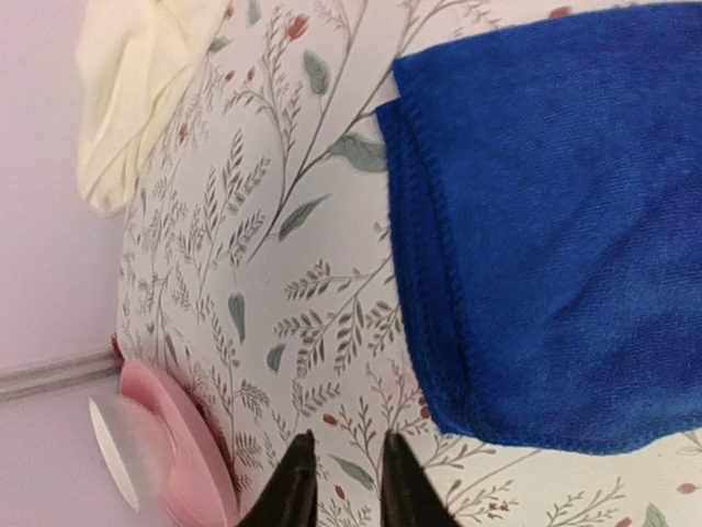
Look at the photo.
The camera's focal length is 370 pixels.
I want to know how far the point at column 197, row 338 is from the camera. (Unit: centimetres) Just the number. 26.4
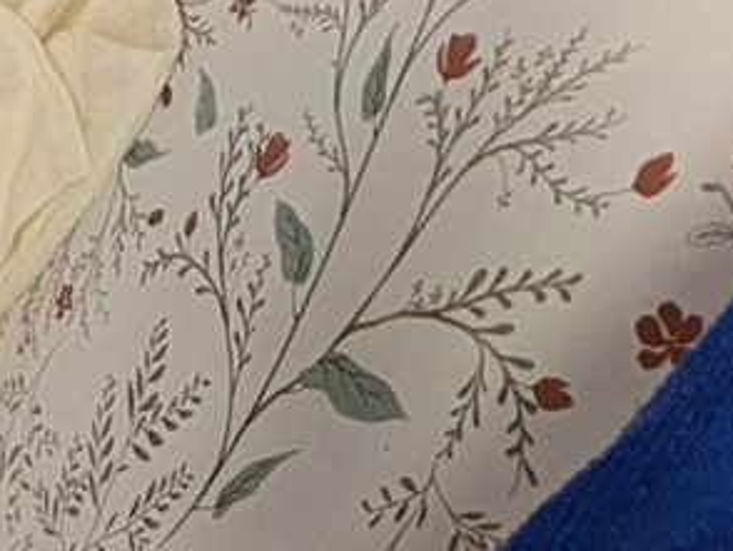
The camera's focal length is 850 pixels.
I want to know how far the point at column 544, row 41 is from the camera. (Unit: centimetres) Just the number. 22.0
